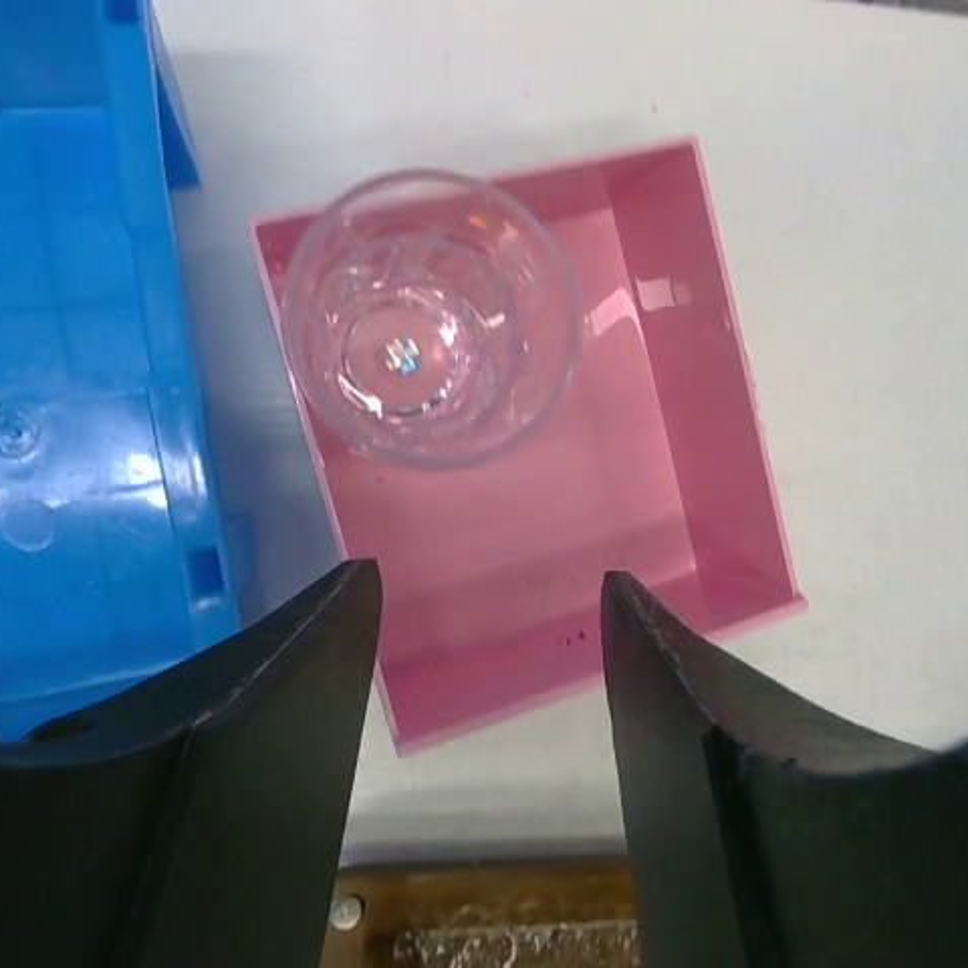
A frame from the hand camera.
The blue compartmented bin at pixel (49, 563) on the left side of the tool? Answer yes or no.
yes
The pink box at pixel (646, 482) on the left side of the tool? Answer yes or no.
no
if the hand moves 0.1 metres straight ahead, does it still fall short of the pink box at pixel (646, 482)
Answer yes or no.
yes
